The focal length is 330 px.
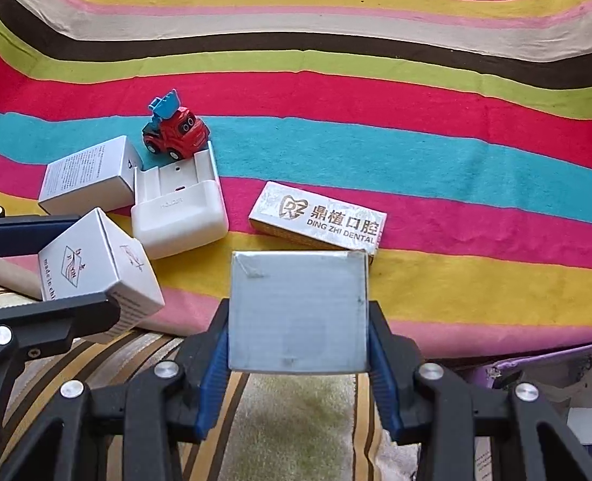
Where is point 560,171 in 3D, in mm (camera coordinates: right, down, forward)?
(234, -57, 220)

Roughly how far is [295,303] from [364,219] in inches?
4.20

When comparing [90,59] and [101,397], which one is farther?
[90,59]

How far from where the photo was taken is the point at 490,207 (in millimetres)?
211

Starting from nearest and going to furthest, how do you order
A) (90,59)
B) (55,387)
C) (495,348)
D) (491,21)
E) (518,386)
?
(518,386) → (55,387) → (495,348) → (491,21) → (90,59)

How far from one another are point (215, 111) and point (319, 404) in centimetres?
24.8

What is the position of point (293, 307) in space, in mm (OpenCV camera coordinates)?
(-1, 21, 104)

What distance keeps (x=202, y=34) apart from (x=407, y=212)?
13.27 inches

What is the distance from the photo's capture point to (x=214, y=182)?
0.208 meters

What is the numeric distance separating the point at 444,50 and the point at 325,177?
0.232m

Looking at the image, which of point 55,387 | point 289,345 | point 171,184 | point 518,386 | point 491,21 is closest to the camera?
point 518,386

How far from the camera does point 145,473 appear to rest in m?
0.047

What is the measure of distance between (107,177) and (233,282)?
159 millimetres

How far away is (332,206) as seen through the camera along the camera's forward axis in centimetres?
20.2

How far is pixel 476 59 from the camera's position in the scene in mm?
293

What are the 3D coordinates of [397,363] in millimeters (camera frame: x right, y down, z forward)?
(28, 34, 84)

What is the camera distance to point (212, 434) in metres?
0.115

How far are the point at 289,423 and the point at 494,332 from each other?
13.4 centimetres

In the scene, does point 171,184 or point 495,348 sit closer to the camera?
point 495,348

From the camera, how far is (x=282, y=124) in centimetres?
26.0

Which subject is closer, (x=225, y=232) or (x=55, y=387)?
(x=55, y=387)

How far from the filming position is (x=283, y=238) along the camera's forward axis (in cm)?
21.2

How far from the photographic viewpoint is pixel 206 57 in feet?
1.055
